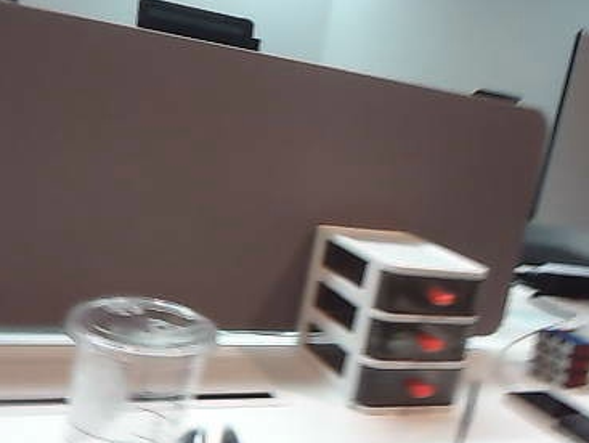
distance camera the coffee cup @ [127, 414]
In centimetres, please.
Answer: 44.2 cm
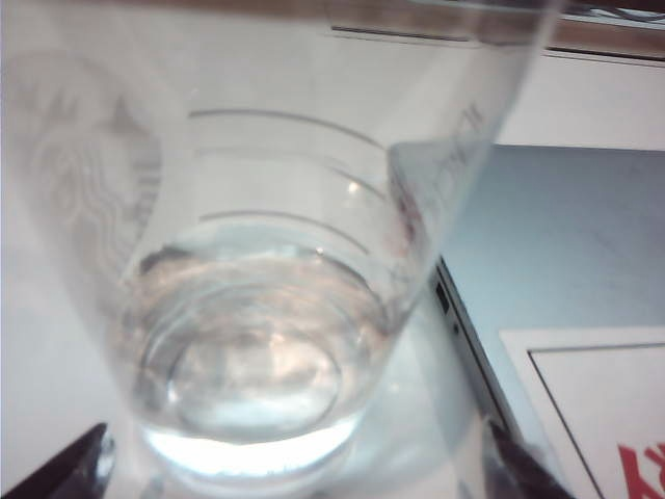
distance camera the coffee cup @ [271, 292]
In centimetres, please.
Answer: 17.8 cm
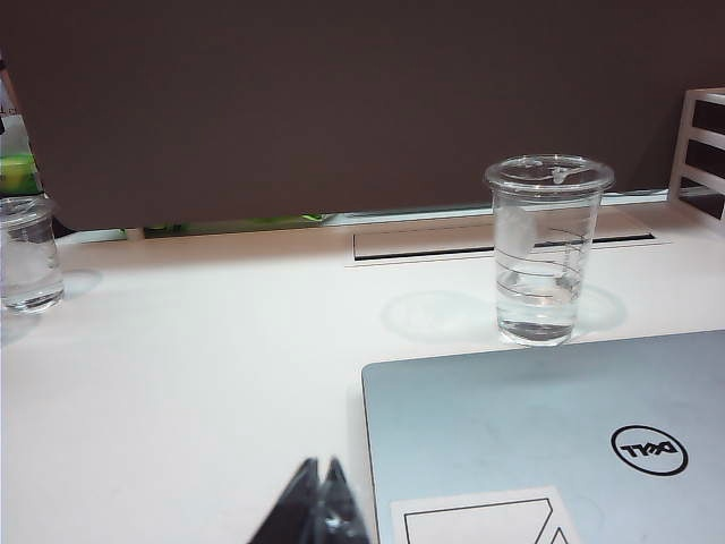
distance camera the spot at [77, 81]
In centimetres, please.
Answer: 64.3 cm
